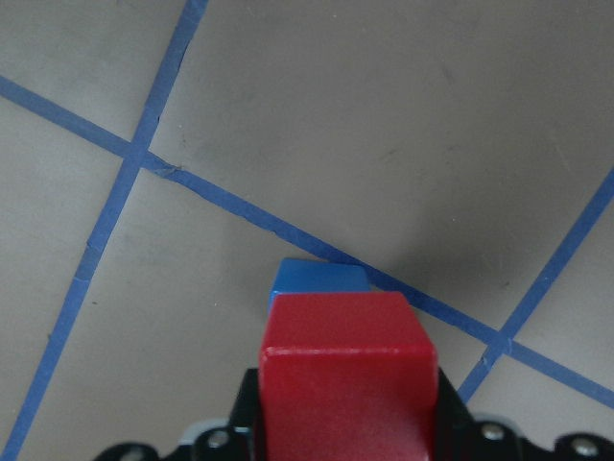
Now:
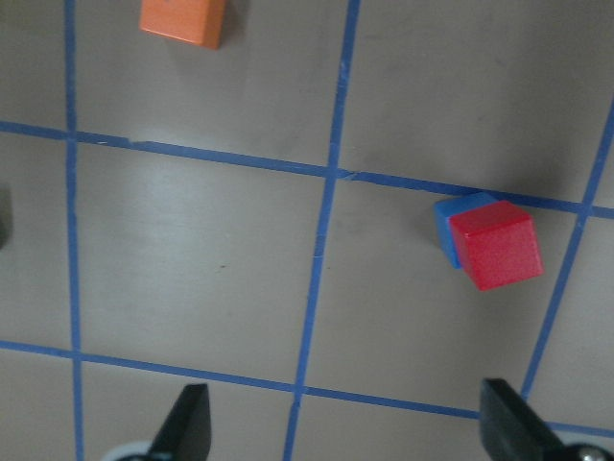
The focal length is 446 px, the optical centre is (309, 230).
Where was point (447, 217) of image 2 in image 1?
[275, 292]
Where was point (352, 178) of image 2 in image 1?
[167, 175]
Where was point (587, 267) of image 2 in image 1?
hidden
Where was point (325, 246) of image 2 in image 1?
[98, 267]
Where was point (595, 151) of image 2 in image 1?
[543, 262]
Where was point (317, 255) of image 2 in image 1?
[80, 278]
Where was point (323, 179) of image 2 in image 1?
[120, 160]
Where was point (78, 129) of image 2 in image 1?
out of view
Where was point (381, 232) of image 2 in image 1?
[190, 276]
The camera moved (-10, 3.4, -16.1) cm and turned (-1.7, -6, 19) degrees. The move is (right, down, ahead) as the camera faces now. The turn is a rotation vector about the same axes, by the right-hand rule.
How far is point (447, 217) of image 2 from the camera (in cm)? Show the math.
Match in image 1: (275, 292)
Lens distortion: small
Without the rotation = (275, 292) rotated by (1.7, 6, -19) degrees = (341, 279)
Disparity in x = 341 - 447 = -106 px
Pixels from centre = 341 - 309 = 32 px
Depth = (focal length · move right - pixels from centre · move ahead) / disparity = (446 · (-10) - 32 · (-16.1)) / (-106) = (-4460 - (-515.2)) / (-106) = -3944.8 / (-106) = 37.2 cm
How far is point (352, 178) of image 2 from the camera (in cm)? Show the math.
Match in image 1: (167, 175)
Lens distortion: small
Without the rotation = (167, 175) rotated by (1.7, 6, -19) degrees = (204, 204)
Disparity in x = 204 - 352 = -148 px
Pixels from centre = 204 - 309 = -105 px
Depth = (focal length · move right - pixels from centre · move ahead) / disparity = (446 · (-10) - (-105) · (-16.1)) / (-148) = (-4460 - 1690.5) / (-148) = -6150.5 / (-148) = 41.6 cm
